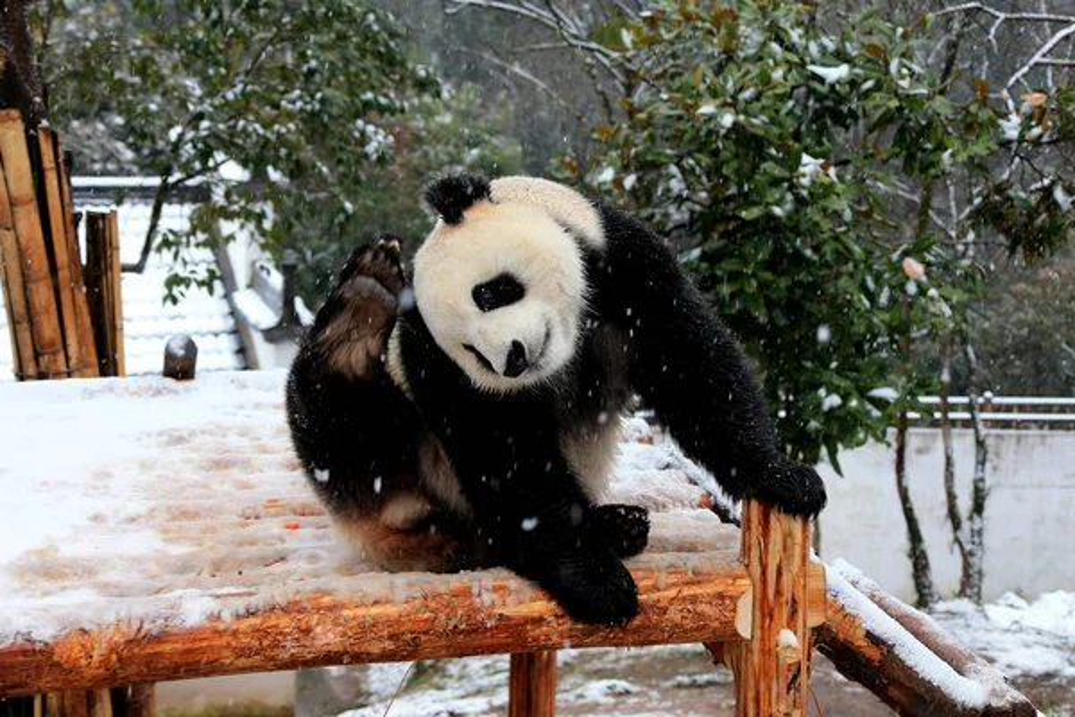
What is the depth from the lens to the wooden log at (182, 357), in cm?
409.4
